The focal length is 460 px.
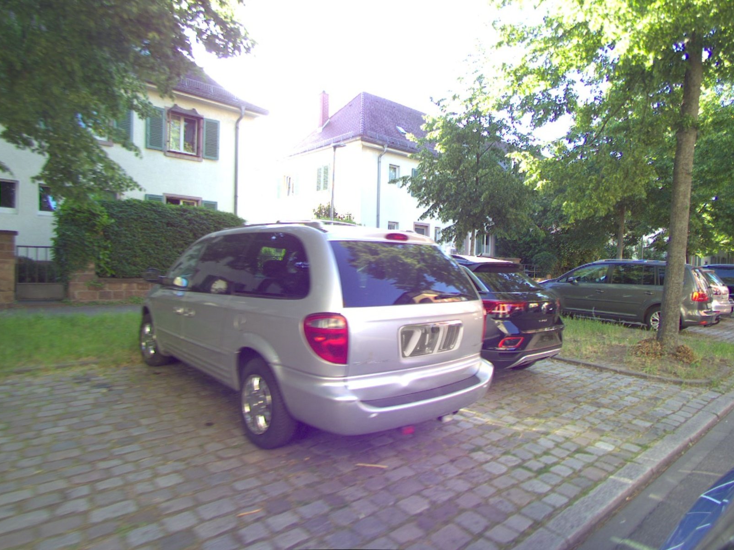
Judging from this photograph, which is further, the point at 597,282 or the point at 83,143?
the point at 597,282

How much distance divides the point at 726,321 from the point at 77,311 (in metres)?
16.5

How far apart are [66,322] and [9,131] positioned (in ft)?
8.88

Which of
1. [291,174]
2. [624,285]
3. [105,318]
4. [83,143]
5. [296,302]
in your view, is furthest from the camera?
[291,174]

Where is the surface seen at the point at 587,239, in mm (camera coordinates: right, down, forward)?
(11330, -1729, 23835)

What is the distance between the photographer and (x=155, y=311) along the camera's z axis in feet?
17.9

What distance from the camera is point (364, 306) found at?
9.90 ft

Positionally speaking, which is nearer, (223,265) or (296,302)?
(296,302)

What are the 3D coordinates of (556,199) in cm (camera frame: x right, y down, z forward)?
(338, -130, 829)

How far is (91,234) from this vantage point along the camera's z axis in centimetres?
998

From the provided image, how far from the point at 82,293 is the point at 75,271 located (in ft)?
1.62

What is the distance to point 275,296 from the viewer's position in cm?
337

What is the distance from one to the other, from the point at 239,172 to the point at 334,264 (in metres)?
14.7

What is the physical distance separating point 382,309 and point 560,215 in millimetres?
22574

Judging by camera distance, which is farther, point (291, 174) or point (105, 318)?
point (291, 174)

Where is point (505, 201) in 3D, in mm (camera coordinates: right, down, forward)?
(3651, -1867, 12155)

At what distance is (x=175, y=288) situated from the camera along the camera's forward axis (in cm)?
497

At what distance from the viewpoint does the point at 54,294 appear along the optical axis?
9.81 meters

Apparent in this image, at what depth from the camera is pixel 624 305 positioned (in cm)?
1125

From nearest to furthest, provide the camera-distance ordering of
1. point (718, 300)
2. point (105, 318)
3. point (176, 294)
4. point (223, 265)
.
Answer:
point (223, 265), point (176, 294), point (105, 318), point (718, 300)

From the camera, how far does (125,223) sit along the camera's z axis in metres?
10.6

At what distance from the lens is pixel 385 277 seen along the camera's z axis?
3.12 meters

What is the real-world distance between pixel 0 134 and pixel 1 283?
4.40 metres
